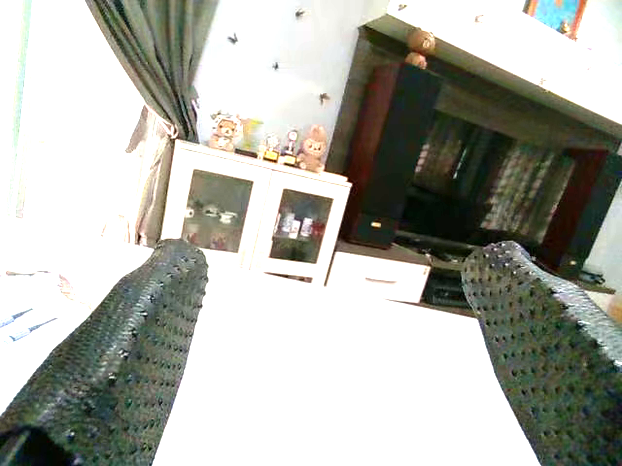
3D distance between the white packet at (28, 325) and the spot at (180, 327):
29cm
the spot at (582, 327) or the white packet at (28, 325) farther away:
the white packet at (28, 325)
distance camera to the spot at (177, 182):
123cm
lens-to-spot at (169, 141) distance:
141cm
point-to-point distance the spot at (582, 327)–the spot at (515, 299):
2cm
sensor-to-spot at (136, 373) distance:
6cm
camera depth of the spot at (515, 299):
8cm
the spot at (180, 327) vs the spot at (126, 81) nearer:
the spot at (180, 327)
